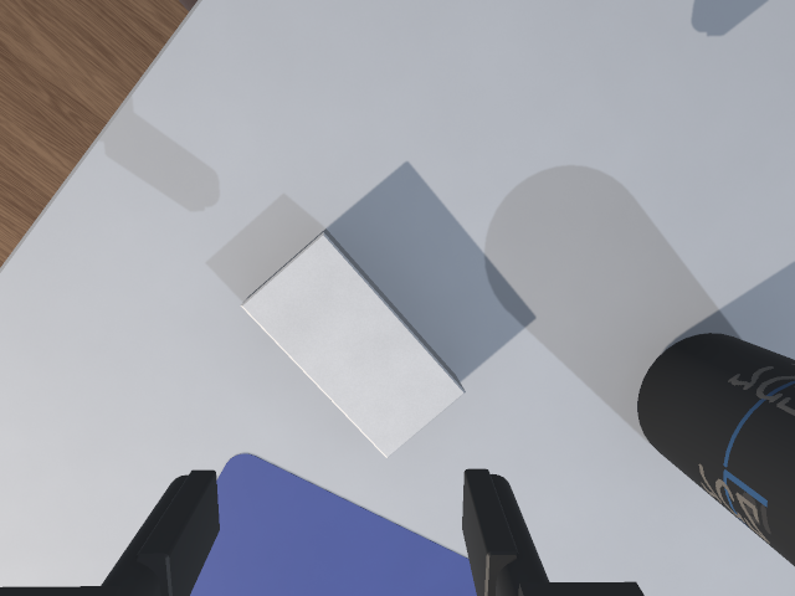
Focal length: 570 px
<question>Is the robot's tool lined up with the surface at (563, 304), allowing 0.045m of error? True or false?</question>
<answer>False</answer>
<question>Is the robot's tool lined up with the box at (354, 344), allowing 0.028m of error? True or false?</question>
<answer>True</answer>
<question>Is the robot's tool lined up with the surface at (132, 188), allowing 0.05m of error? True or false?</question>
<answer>False</answer>
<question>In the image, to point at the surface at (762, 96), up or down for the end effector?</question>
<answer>Up</answer>
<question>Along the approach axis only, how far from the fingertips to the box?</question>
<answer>0.095m</answer>
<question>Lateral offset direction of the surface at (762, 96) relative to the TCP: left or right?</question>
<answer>Right</answer>
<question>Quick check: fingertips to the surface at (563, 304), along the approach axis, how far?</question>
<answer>0.126m</answer>
